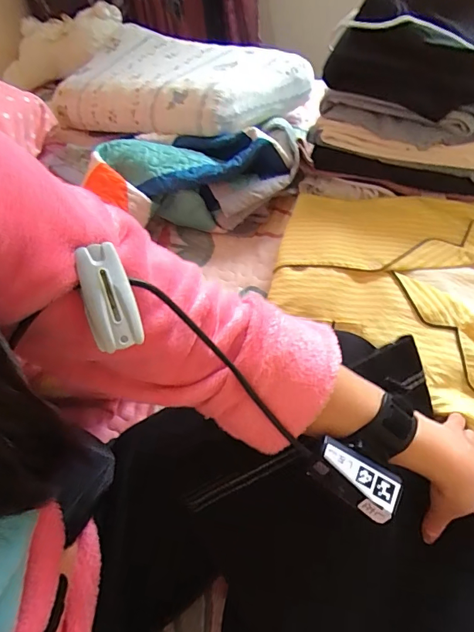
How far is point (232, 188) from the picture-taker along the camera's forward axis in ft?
2.13

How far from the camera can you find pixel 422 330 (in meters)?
0.51

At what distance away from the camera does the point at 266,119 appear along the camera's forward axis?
0.72 metres

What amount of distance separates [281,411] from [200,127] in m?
0.52

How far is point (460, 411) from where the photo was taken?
0.46m

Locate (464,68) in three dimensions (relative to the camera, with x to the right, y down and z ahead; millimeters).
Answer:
(271, -294, 519)

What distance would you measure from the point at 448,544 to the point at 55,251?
445 millimetres

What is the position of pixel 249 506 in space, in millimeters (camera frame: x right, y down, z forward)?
(12, 186, 426)

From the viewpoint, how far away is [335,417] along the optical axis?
13.43 inches

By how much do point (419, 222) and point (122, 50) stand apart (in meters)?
0.67

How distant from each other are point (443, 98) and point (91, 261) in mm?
503

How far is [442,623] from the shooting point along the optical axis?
0.39 meters

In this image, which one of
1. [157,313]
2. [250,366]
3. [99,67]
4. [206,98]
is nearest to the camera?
[157,313]

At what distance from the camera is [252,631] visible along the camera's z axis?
0.38m

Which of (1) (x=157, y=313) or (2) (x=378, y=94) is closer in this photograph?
(1) (x=157, y=313)

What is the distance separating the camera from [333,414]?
1.117 feet

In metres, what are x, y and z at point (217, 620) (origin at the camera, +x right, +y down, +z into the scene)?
(-0.019, 0.309, 0.442)

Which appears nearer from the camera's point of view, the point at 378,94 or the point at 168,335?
the point at 168,335

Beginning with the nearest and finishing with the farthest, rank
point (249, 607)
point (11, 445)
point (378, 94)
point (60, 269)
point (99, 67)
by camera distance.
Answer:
point (11, 445), point (60, 269), point (249, 607), point (378, 94), point (99, 67)

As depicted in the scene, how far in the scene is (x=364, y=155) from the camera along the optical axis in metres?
0.64

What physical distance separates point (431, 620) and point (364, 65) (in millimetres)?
614

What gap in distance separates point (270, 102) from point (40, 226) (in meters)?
0.62

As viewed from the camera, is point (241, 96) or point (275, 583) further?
point (241, 96)
